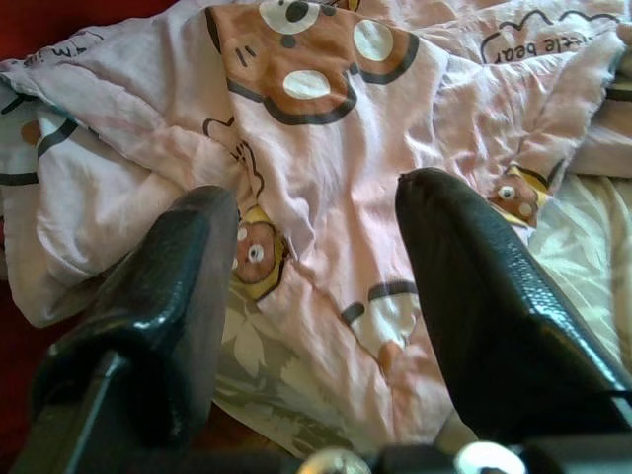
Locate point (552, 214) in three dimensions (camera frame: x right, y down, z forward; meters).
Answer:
(0.203, -0.015, 0.330)

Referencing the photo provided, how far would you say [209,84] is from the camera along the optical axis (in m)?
0.371

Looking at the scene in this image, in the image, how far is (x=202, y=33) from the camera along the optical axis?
38.3cm

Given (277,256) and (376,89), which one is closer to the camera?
(277,256)

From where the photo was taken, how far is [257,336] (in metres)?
0.326

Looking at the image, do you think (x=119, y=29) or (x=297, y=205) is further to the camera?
(x=119, y=29)

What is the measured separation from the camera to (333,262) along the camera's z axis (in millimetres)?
309

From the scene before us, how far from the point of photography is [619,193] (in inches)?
13.35

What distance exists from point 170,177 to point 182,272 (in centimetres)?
31.9

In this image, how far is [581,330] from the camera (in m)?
0.061

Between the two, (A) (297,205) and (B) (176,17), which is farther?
(B) (176,17)

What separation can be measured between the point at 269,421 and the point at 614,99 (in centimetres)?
46.9

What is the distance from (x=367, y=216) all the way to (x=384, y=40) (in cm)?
18.4

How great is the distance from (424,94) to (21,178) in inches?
14.62

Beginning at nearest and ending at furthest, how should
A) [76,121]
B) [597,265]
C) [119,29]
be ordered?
1. [597,265]
2. [76,121]
3. [119,29]

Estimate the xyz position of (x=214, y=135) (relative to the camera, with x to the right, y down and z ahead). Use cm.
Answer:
(-8.8, -8.7, 35.8)

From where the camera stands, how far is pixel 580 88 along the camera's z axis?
0.336m

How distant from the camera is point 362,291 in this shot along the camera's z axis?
29.4 cm

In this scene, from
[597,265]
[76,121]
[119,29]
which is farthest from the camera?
[119,29]

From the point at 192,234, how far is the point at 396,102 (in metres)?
0.334

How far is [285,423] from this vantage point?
1.449ft

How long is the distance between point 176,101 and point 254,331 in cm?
22.8

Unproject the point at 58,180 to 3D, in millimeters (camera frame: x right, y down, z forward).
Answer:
(-220, -45, 343)
